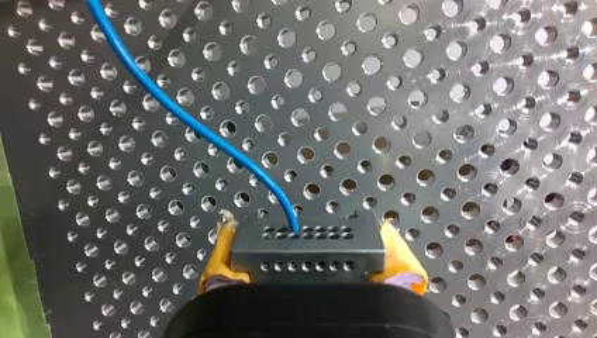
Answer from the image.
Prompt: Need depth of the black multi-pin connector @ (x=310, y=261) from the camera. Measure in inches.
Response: The depth is 4.7 inches.

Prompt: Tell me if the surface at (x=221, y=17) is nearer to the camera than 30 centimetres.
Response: Yes

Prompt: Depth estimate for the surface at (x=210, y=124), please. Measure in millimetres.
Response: The depth is 230 millimetres.

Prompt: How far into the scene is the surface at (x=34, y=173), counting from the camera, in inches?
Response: 10.0 inches, roughly.

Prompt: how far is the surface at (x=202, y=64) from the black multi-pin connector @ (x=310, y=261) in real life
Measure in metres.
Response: Roughly 0.145 metres in a straight line.

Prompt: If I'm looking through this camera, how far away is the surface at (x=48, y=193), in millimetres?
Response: Maybe 255 millimetres.

